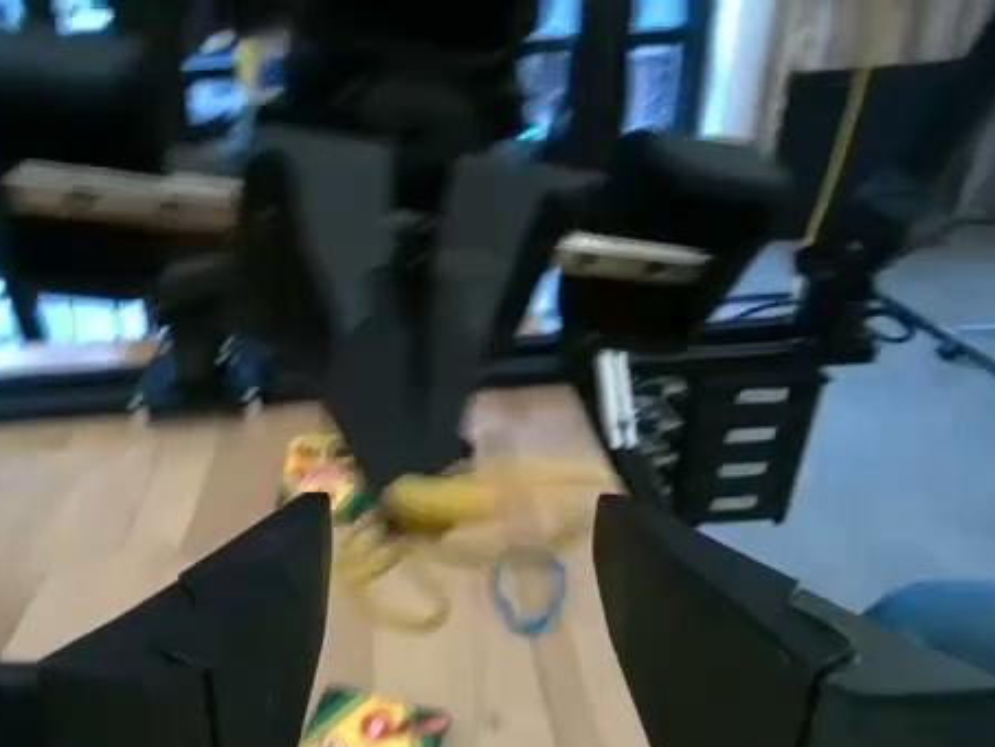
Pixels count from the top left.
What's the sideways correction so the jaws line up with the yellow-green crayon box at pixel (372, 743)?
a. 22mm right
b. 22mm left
b. 22mm left

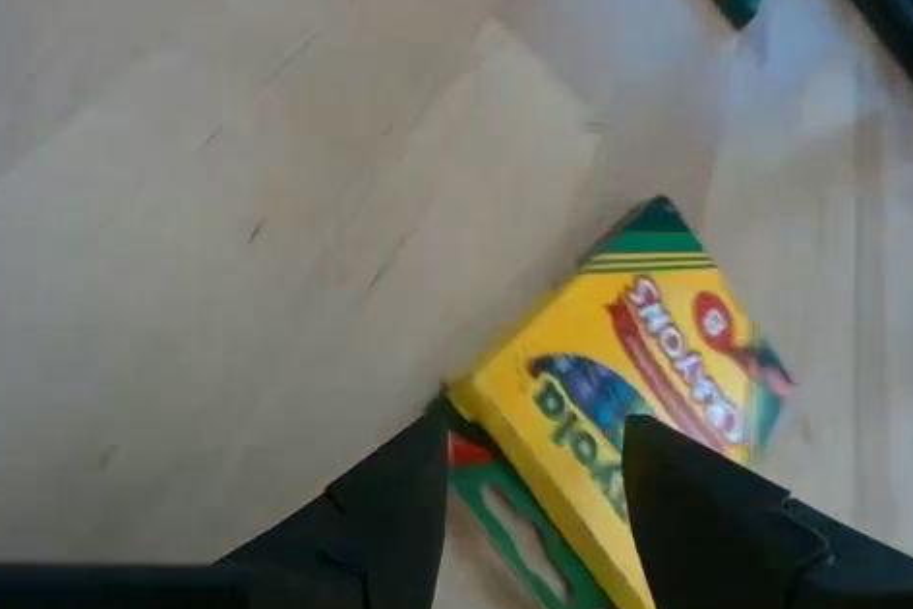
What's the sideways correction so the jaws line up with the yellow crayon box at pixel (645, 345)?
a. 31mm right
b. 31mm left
a. 31mm right

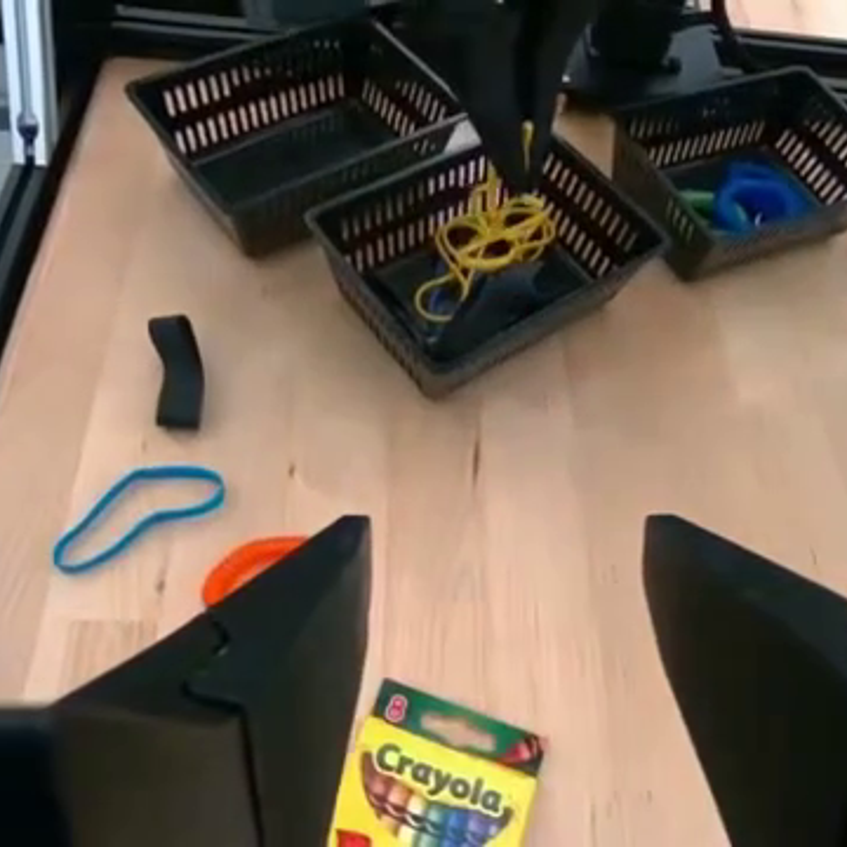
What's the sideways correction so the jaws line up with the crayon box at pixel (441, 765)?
13mm left.

